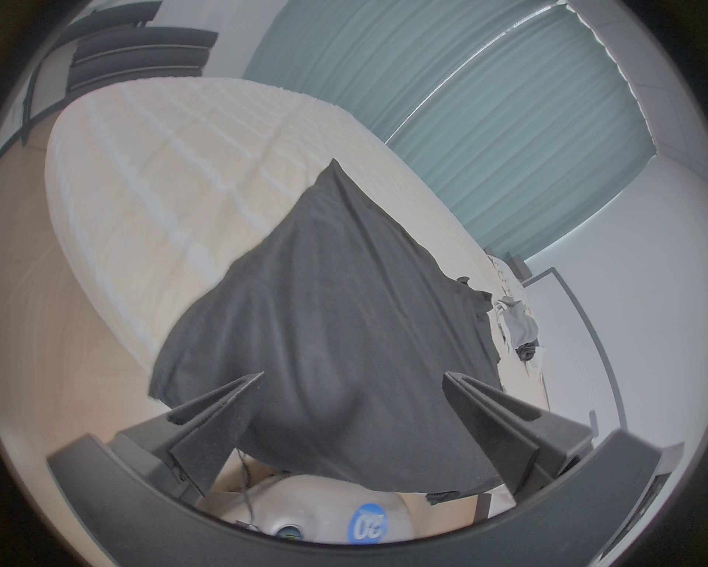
Camera-to-spot at pixel 332,356 range?
=> 16 centimetres from the camera.
Camera-to-spot at pixel 519,276 range?
=> 142 centimetres from the camera.
Camera-to-spot at pixel 388,129 range?
=> 127 centimetres from the camera.
Camera-to-spot at pixel 276,295 range?
=> 15 centimetres from the camera.
